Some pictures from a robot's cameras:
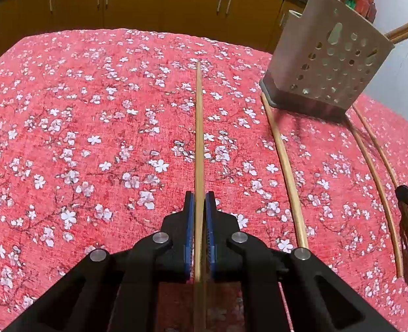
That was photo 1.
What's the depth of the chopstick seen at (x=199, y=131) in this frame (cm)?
16.7 centimeters.
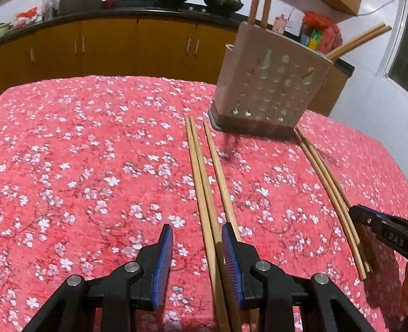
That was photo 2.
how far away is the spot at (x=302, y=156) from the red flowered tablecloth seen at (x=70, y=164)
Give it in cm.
29.8 centimeters.
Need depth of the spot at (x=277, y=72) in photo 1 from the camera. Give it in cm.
20.1 centimeters.
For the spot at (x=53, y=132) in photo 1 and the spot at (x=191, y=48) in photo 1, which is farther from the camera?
The spot at (x=191, y=48) in photo 1.
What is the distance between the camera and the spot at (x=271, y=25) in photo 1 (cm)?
107.0 centimeters.
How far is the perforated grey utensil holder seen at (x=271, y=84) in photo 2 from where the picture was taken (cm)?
21.6 centimeters.
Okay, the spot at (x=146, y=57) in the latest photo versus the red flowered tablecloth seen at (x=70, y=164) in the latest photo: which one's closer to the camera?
The red flowered tablecloth seen at (x=70, y=164) in the latest photo.
